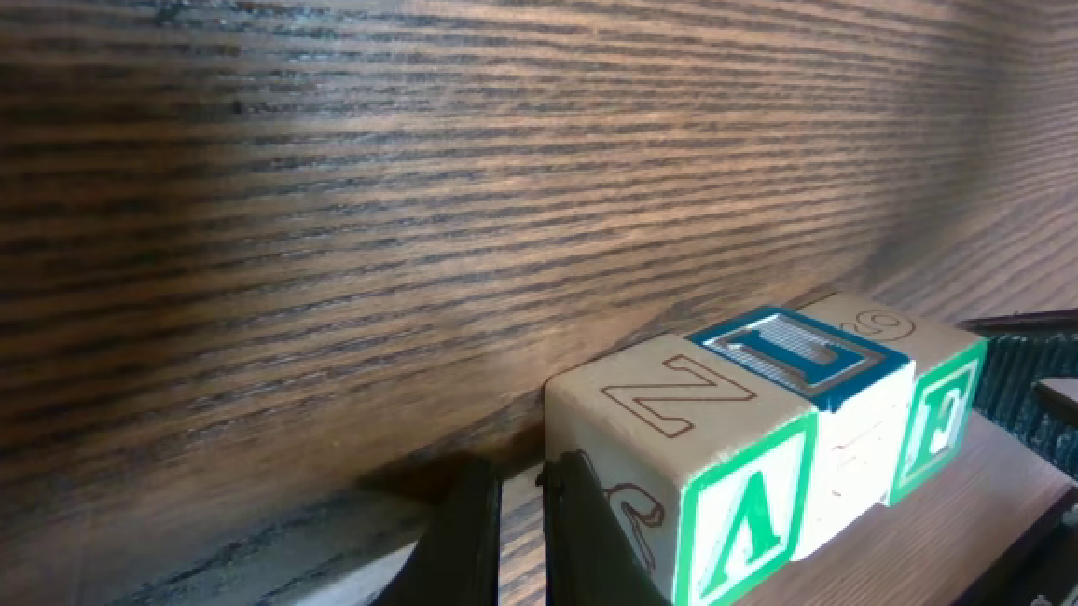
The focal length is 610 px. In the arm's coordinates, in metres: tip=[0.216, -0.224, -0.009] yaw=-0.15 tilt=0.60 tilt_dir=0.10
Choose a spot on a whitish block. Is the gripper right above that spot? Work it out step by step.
Whitish block: at (692, 431)
Where the gripper would land: (494, 471)
Gap right in the picture: about 0.018 m
Gap up in the picture: about 0.014 m
Picture right, in the arm's axes = (cos(yaw), sin(yaw)) = (cos(-0.15), sin(-0.15)) = (0.989, -0.149)
Picture up, in the arm's axes = (-sin(yaw), cos(yaw)) = (0.149, 0.989)
Move = gap right * picture right + gap up * picture up = 0.018 * (0.989, -0.149) + 0.014 * (0.149, 0.989) = (0.020, 0.011) m
Goal = tip + move = (0.216, -0.224) + (0.020, 0.011) = (0.236, -0.213) m
Distance to move = sqrt(0.020^2 + 0.011^2) = 0.023 m
Lined up (within 0.02 m)? 0.023 >= 0.02, so no
